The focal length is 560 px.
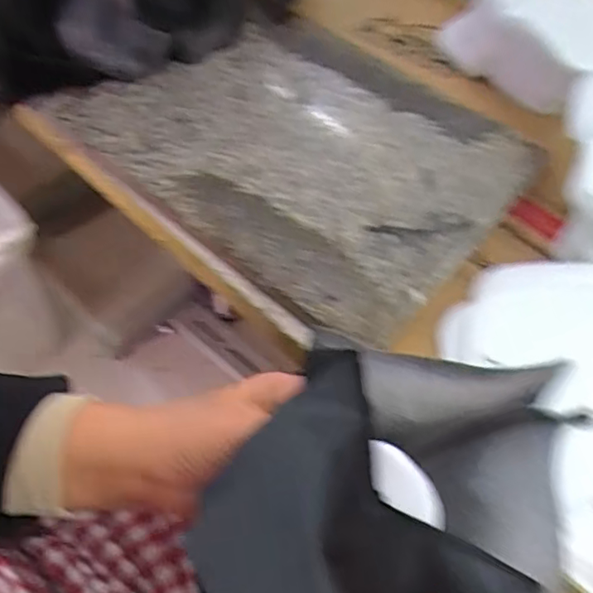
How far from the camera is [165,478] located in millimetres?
301

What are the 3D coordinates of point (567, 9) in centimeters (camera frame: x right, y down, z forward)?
(31.5, -33.3, 64.0)

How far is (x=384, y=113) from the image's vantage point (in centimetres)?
57.8

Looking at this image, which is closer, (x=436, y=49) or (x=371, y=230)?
(x=371, y=230)

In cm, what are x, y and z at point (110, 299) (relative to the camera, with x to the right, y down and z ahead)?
(-50.8, 0.8, 155.0)

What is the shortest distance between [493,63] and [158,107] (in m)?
0.366

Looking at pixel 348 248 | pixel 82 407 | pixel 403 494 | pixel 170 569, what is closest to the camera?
pixel 403 494

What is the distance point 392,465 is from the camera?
0.260 meters

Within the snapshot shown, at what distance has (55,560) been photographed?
1.277 ft

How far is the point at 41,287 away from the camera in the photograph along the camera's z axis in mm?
1134

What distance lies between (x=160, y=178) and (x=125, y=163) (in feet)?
0.134

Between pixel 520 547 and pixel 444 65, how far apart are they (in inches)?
22.18

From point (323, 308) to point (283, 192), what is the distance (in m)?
0.128

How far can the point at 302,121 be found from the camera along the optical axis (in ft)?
1.839

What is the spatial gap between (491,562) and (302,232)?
299 mm

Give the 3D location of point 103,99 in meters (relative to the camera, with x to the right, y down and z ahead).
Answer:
(-0.192, -0.196, 0.562)

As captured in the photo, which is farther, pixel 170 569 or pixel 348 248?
pixel 348 248

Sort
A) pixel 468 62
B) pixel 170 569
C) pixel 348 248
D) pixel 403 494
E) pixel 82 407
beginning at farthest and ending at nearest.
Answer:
1. pixel 468 62
2. pixel 348 248
3. pixel 170 569
4. pixel 82 407
5. pixel 403 494

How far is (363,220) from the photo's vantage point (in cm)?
49.1

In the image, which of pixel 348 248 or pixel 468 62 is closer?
pixel 348 248

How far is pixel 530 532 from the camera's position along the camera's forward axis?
0.264 meters

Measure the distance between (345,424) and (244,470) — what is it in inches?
2.10

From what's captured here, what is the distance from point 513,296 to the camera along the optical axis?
0.451 metres
